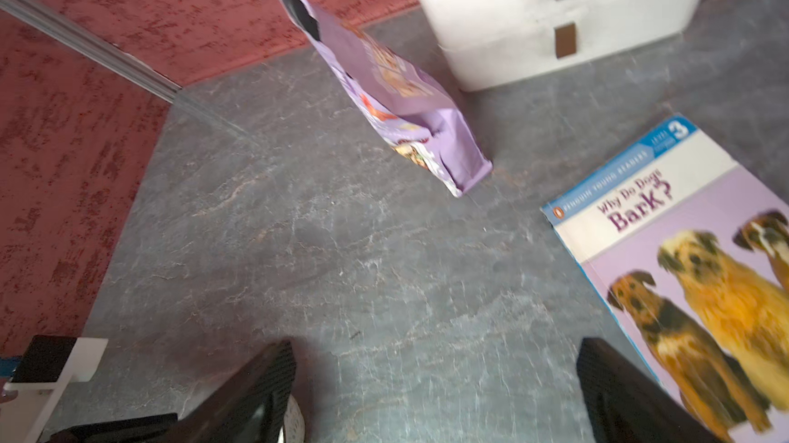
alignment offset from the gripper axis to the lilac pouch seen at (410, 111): left 0.02 m, then up 0.03 m
